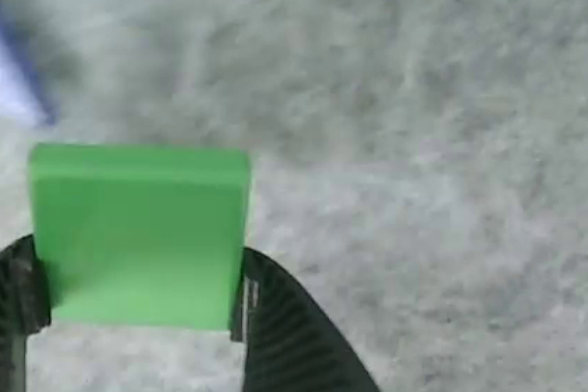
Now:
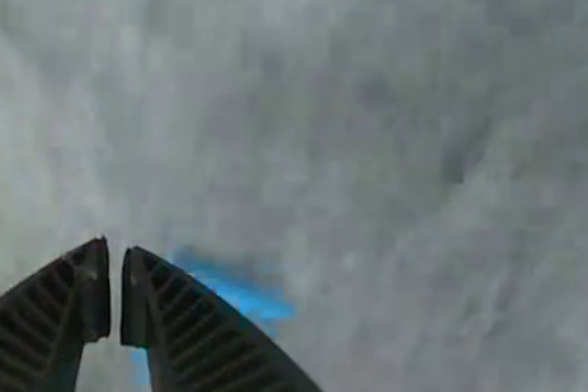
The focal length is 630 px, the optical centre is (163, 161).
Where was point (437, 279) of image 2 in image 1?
out of view
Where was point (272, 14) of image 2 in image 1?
hidden
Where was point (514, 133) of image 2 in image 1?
[377, 309]
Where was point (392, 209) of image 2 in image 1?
hidden
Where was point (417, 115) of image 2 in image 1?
hidden
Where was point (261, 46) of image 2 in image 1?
hidden
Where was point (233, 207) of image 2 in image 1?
out of view
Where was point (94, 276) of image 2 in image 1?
on the gripper
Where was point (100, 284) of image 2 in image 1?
on the gripper
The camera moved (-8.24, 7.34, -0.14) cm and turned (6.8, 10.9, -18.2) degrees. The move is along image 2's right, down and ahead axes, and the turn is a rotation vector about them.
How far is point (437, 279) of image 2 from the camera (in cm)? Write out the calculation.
In image 1: out of view, so can't triangulate
Estimated depth ≈ 17.6 cm
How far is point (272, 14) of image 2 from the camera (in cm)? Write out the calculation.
In image 1: hidden, so can't triangulate
Estimated depth ≈ 15.1 cm
